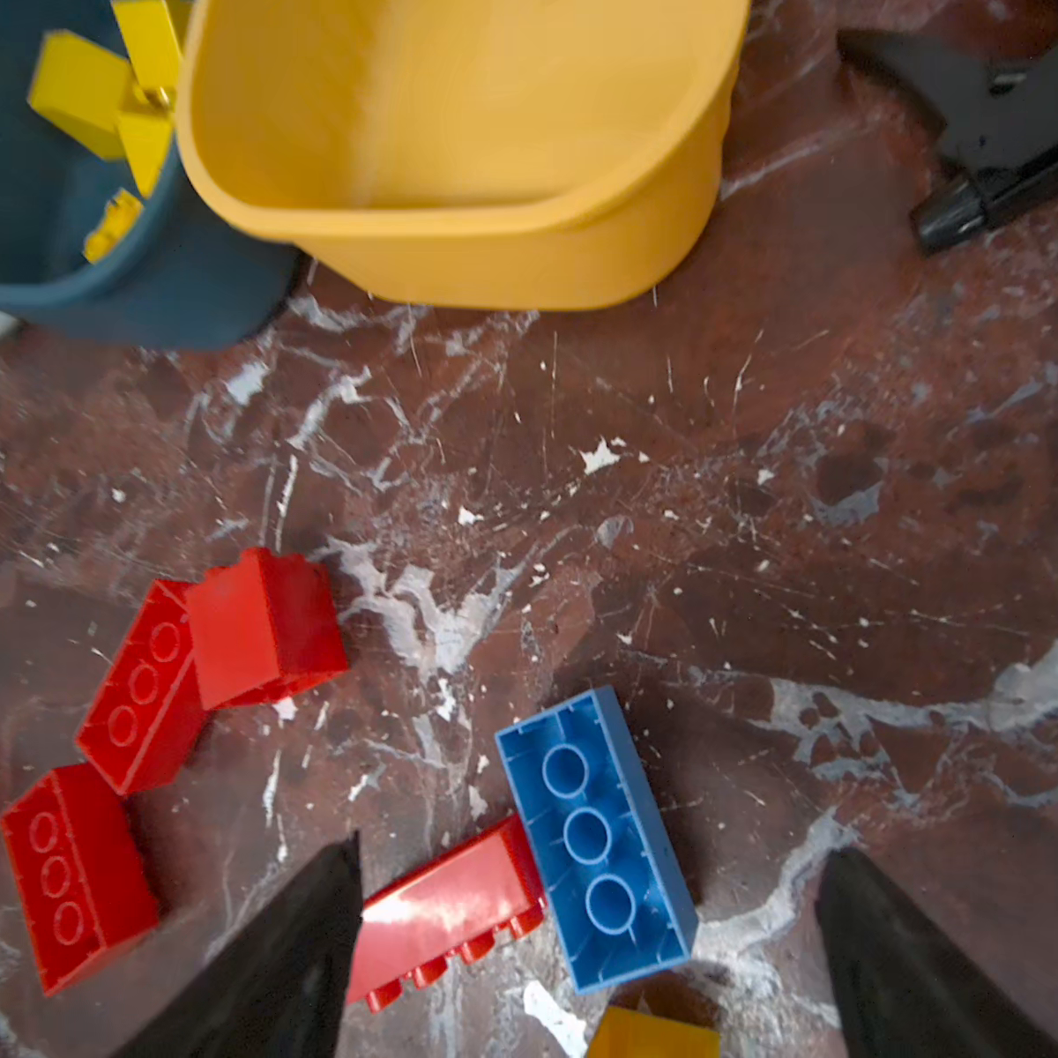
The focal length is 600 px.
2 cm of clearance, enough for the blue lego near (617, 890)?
no
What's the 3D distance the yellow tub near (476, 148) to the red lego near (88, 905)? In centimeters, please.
28.7
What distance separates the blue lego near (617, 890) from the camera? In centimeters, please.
15.6
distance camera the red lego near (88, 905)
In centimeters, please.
20.8
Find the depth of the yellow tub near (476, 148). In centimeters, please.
21.9
